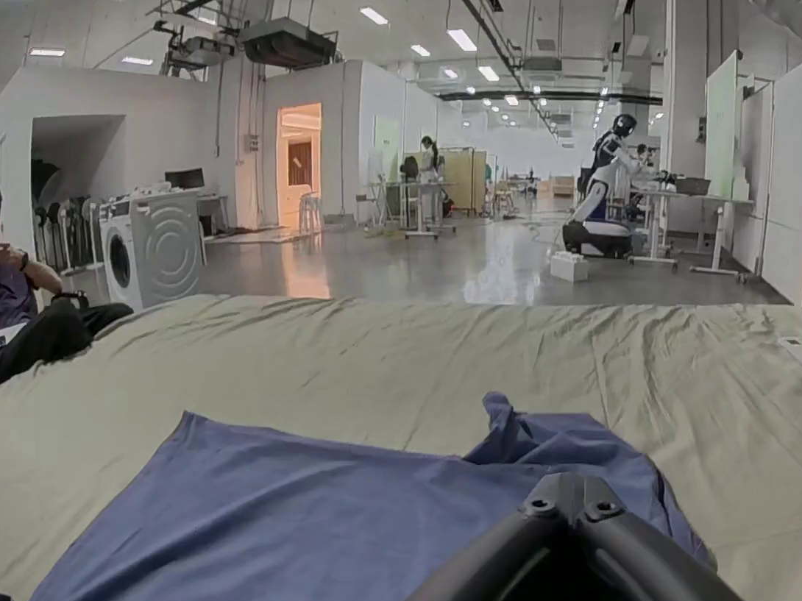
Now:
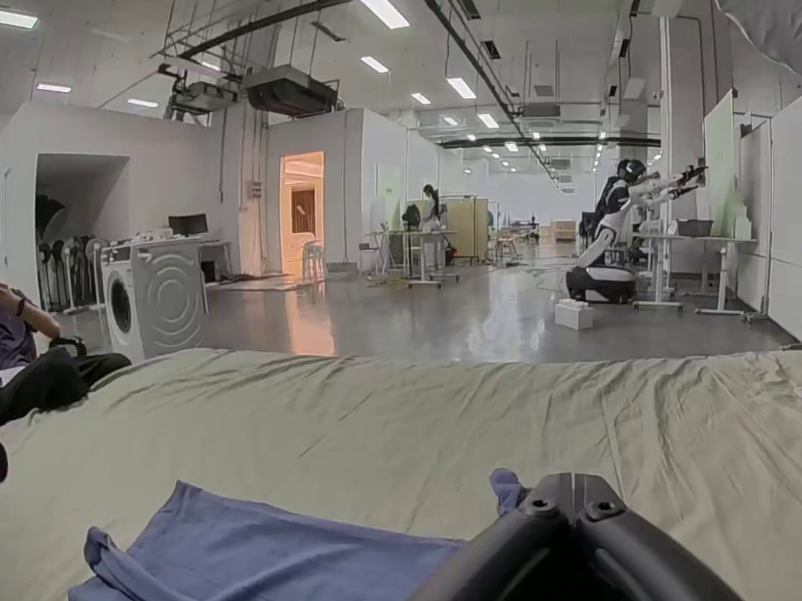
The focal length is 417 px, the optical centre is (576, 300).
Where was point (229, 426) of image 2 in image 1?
[232, 362]
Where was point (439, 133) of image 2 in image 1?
[438, 85]
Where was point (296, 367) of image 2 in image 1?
[296, 308]
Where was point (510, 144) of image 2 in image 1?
[510, 97]
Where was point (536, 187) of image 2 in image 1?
[536, 142]
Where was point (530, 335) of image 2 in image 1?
[526, 286]
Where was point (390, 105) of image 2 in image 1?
[389, 57]
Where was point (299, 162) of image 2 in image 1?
[297, 114]
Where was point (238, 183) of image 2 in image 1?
[234, 137]
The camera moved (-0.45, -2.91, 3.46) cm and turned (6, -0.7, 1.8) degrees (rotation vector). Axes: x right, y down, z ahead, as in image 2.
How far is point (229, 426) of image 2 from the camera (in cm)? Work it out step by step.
Same point in image 1: (232, 362)
Lens distortion: too large to triangulate
Estimated depth ~ 57.5 cm
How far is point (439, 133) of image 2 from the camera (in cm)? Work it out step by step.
Same point in image 1: (438, 85)
Lens distortion: too large to triangulate
Estimated depth ~ 737.3 cm
